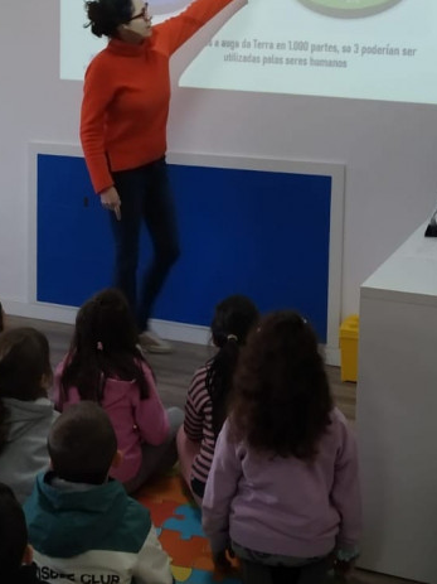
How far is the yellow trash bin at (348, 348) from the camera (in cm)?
442.6
